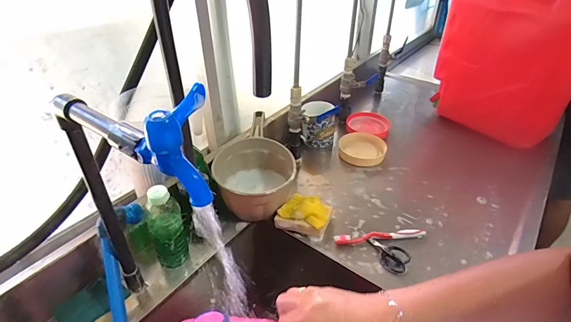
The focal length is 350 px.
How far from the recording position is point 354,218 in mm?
735

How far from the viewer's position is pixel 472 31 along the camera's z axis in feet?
2.944

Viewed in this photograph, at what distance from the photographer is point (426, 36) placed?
1724mm

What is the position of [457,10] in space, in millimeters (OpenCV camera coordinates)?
(445, -388, 894)

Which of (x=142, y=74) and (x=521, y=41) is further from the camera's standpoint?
(x=521, y=41)

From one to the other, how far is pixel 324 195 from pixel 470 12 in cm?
59.1

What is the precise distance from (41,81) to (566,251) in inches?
30.09

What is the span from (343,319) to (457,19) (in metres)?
0.857

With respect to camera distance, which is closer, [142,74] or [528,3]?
[142,74]

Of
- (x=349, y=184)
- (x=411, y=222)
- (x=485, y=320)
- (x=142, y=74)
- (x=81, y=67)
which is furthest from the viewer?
(x=349, y=184)

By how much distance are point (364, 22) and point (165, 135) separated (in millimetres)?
1099

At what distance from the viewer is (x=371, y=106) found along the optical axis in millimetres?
1187

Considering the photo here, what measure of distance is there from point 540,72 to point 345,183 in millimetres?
576

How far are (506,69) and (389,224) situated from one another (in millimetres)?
534

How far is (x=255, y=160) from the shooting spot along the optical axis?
0.804 metres

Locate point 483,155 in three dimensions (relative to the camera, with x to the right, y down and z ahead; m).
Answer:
(0.550, -0.014, 0.964)

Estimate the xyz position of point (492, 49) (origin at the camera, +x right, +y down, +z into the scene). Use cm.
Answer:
(52.8, -28.5, 88.4)

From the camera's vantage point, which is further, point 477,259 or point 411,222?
point 411,222

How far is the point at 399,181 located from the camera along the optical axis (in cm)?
84.5

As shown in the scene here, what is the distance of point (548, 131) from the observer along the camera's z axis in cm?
92.3

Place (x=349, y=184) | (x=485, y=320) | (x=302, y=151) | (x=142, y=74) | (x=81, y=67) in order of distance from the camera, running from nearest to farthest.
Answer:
(x=485, y=320) < (x=81, y=67) < (x=142, y=74) < (x=349, y=184) < (x=302, y=151)

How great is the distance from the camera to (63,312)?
1.760ft

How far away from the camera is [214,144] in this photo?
0.868 meters
